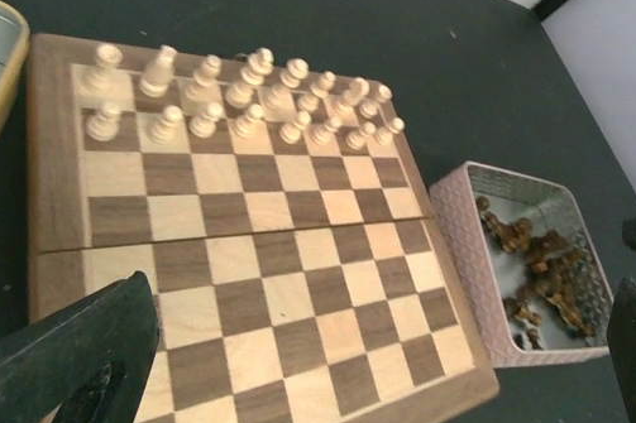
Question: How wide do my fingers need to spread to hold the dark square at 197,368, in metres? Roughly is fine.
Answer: about 0.03 metres

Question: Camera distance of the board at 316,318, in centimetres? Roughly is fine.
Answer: about 31 centimetres

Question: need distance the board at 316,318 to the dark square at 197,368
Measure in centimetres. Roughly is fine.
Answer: about 8 centimetres

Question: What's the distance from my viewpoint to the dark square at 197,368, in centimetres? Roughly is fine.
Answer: about 26 centimetres

